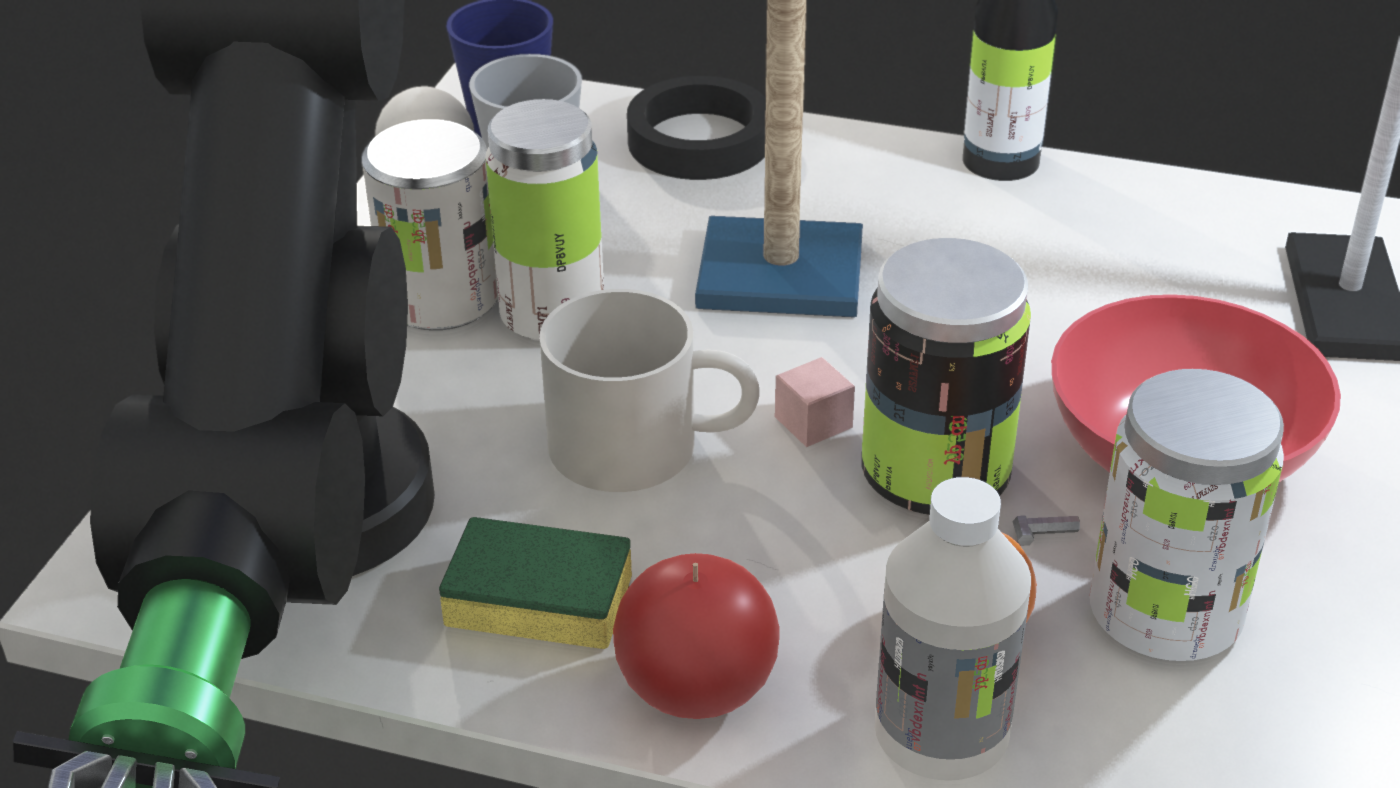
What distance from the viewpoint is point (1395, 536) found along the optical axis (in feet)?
3.370

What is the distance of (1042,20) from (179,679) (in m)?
0.717

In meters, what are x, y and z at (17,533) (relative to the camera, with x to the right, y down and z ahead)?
(-0.720, 0.147, 2.022)

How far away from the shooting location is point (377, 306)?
94.4cm

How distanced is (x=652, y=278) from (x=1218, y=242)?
0.369 m

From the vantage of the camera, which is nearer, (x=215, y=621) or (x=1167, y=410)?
(x=215, y=621)

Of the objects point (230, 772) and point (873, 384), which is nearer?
point (230, 772)

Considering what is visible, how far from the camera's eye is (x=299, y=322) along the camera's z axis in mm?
898

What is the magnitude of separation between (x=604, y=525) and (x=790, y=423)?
0.129 metres

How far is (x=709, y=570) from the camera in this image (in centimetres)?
90.7

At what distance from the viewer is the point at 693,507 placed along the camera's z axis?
1.050 m

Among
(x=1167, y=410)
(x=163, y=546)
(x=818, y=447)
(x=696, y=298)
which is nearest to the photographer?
(x=163, y=546)

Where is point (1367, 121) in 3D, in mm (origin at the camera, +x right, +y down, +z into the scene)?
(924, -377, 2654)

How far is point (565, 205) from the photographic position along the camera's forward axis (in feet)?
3.619

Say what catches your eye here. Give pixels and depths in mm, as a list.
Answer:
- sponge [536,582]: 965 mm
- mug [632,411]: 1025 mm

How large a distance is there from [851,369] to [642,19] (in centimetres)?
185.3

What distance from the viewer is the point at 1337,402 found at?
1.029 metres

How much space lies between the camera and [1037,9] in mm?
1231
